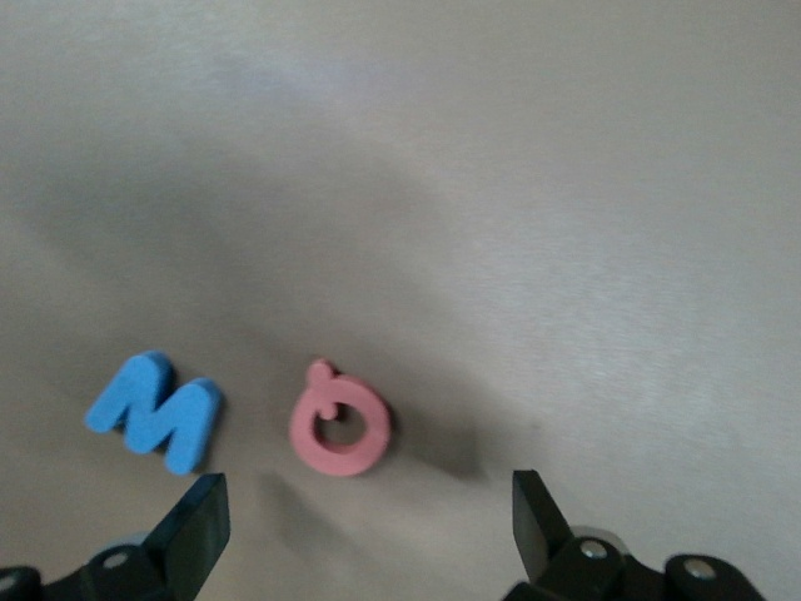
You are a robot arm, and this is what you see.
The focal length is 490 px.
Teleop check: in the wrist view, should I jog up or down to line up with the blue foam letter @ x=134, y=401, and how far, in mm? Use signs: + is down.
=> -27
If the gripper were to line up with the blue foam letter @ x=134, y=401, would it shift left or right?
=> left
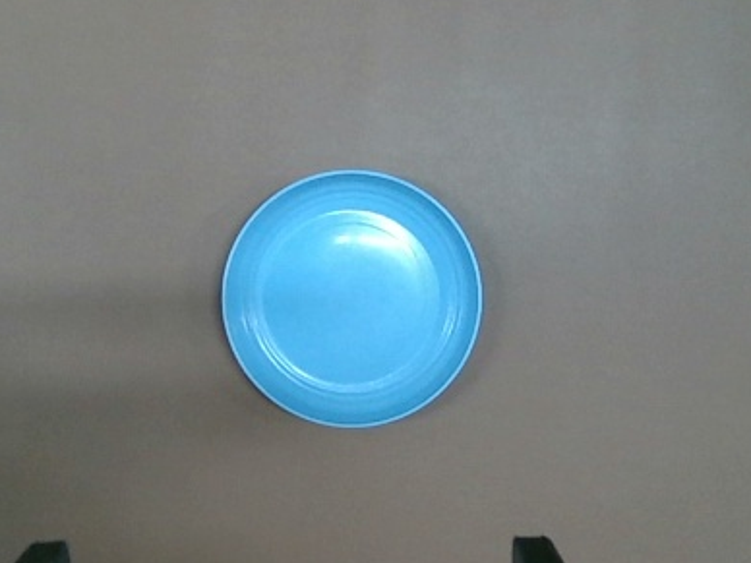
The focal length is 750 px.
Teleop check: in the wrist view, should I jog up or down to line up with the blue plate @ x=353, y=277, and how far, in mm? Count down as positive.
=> -9
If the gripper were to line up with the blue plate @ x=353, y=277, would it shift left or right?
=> right
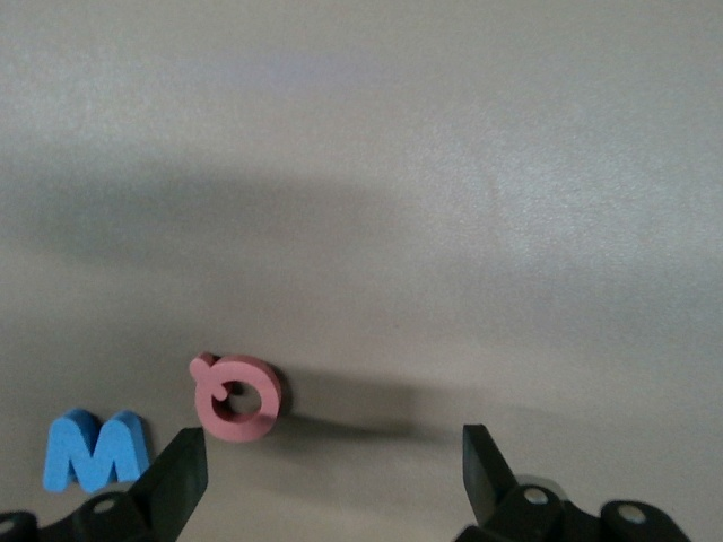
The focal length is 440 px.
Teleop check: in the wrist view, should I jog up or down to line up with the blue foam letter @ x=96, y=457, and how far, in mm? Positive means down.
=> +13
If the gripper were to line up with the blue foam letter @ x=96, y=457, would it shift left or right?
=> left
